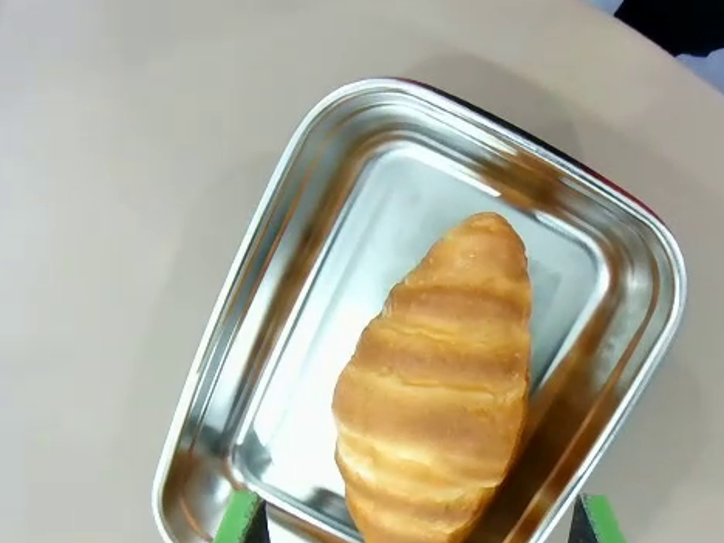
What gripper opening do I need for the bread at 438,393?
My estimate is 0.066 metres.

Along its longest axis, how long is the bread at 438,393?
It comes to about 0.121 metres.

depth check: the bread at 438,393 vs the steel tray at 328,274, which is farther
Probably the steel tray.

